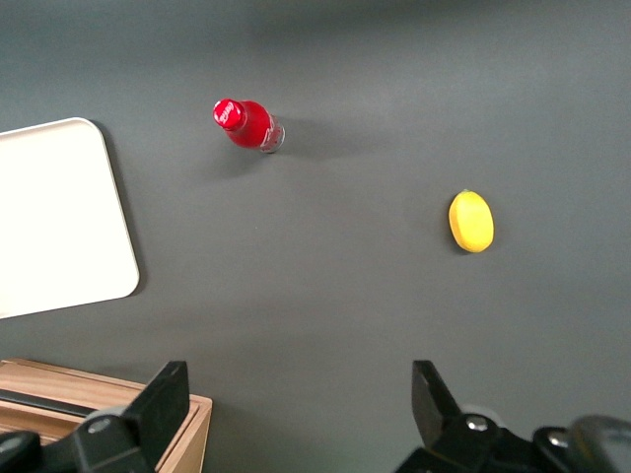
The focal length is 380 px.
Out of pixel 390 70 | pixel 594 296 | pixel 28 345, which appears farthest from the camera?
pixel 28 345

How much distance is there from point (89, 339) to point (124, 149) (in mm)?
291

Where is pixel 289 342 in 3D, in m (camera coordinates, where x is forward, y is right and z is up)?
(0.561, -0.045, -0.156)

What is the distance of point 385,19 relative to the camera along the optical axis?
49.8 centimetres

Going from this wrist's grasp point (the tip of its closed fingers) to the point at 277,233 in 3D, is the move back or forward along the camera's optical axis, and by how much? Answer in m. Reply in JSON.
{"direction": "forward", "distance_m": 0.386}

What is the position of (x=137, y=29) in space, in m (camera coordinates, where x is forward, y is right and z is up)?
(0.508, -0.246, 0.281)

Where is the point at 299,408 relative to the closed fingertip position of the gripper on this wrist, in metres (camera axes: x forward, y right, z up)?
(0.421, -0.022, -0.208)

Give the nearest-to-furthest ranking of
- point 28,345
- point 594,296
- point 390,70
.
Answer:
point 390,70, point 594,296, point 28,345

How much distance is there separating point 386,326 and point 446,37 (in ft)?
1.328

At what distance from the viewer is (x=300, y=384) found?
1.871 ft

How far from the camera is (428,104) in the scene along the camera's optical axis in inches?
20.15

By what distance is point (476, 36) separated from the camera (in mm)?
497

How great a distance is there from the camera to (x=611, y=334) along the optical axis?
1.795ft

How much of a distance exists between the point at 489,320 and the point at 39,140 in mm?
691

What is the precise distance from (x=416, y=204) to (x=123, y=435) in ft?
1.576

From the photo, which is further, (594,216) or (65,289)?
(65,289)

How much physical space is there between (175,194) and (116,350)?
0.837ft

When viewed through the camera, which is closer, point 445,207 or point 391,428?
point 445,207

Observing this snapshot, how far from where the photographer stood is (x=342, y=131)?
1.705 feet

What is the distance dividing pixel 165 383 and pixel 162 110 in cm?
48.7

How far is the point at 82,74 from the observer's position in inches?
20.40

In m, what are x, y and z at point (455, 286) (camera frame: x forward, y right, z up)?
(0.543, 0.193, -0.071)

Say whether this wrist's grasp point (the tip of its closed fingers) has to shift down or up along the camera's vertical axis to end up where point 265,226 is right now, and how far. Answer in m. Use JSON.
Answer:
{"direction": "up", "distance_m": 0.069}

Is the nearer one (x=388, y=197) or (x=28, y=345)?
(x=388, y=197)

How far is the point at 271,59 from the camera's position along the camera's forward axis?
1.669ft

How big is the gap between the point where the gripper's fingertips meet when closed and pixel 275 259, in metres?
0.395

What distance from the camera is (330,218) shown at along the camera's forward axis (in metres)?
0.536
